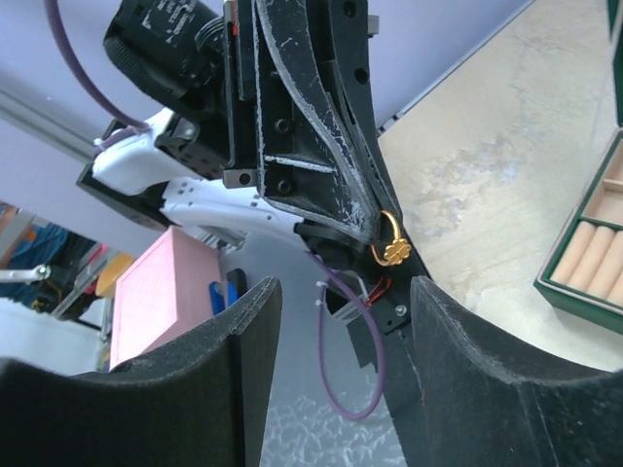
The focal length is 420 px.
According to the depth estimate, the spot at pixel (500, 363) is 70 millimeters from the camera.
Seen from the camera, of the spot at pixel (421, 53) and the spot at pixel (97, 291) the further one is the spot at pixel (97, 291).
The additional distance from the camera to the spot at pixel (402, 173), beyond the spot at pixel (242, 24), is 429 millimeters.
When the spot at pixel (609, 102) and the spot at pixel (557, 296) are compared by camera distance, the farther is the spot at pixel (609, 102).
